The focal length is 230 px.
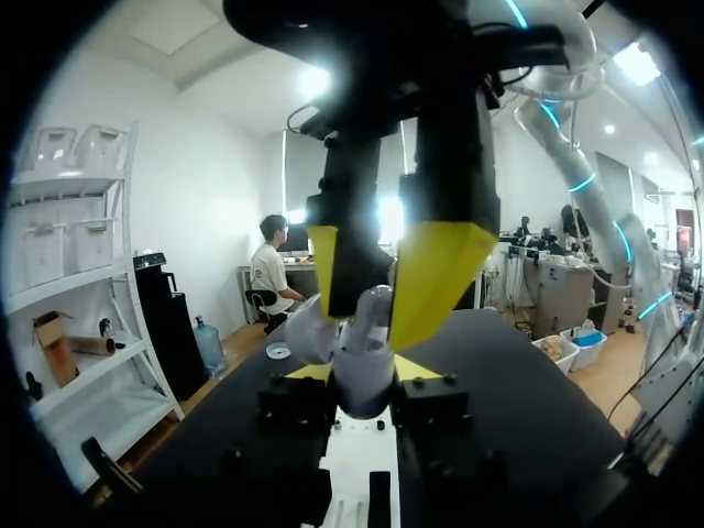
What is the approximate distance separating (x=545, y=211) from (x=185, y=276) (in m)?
4.157

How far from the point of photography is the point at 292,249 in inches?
102.57

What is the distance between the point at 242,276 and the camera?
234.5 centimetres

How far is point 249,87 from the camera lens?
57.79 inches

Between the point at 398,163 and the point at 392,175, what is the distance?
17.9 cm

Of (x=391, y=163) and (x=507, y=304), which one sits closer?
(x=507, y=304)

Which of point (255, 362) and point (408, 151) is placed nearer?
point (255, 362)

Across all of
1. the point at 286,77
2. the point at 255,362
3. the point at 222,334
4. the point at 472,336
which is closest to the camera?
the point at 255,362

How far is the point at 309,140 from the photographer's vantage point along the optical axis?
8.659 ft

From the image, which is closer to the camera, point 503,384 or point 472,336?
point 503,384

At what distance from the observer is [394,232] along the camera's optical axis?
2722 mm

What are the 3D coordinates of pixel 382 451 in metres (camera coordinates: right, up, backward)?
(0.024, -0.225, -0.220)

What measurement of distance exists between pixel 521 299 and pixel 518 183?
5.116 ft

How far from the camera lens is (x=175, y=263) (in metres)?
1.473

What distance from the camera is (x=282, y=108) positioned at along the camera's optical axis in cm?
202.6

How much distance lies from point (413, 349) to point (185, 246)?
79.54 inches

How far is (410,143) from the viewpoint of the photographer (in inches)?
99.23

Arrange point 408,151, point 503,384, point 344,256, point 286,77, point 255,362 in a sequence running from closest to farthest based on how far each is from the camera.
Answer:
point 344,256, point 503,384, point 255,362, point 286,77, point 408,151

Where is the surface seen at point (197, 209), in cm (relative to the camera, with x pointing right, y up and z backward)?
(-153.2, 55.3, -170.1)

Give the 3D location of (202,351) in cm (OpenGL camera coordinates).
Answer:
(-119.8, -61.9, -135.8)

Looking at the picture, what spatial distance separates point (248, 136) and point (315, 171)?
3.327ft

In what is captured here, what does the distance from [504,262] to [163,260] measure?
124.15 inches

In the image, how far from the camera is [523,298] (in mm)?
1900
